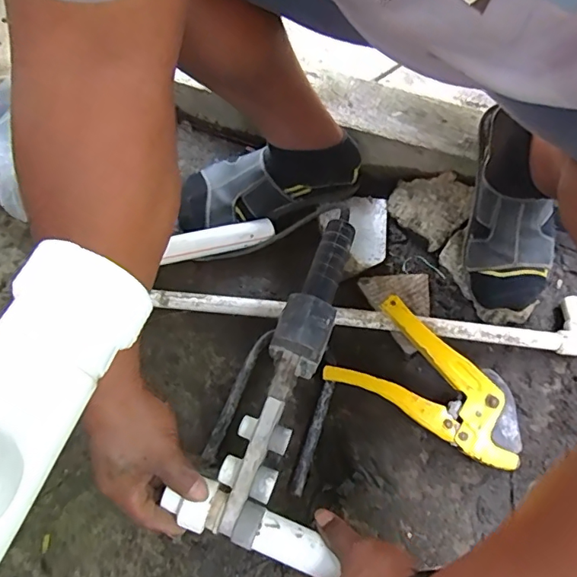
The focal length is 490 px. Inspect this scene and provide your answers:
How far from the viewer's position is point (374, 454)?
0.542 m

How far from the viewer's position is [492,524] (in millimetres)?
513

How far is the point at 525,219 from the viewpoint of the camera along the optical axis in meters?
0.565

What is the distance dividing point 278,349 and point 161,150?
0.716 feet

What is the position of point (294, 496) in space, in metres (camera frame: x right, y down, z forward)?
(0.007, 0.214, 0.505)

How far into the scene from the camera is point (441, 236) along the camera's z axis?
2.134ft

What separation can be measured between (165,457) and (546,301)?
50.8 centimetres

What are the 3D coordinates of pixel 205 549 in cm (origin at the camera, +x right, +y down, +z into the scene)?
(-8.1, 25.7, 48.4)

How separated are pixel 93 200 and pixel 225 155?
0.443 metres

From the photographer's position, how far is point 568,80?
23.1 cm

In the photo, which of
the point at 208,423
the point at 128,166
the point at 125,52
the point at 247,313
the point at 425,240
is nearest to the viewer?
the point at 125,52

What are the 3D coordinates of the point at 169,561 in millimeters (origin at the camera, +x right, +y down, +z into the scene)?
(-115, 264, 476)

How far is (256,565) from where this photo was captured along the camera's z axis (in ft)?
1.571

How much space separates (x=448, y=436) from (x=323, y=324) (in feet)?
0.638

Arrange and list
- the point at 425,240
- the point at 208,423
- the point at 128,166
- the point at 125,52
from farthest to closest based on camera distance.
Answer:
the point at 425,240 > the point at 208,423 > the point at 128,166 > the point at 125,52

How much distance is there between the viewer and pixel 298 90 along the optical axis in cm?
53.9

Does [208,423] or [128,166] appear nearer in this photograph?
[128,166]

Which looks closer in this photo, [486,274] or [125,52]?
[125,52]

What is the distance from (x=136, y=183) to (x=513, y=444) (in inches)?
18.45

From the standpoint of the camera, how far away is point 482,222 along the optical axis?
59.4 centimetres

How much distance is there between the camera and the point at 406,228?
665mm

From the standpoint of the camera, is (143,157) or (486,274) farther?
(486,274)

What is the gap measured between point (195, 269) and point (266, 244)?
9.6 cm
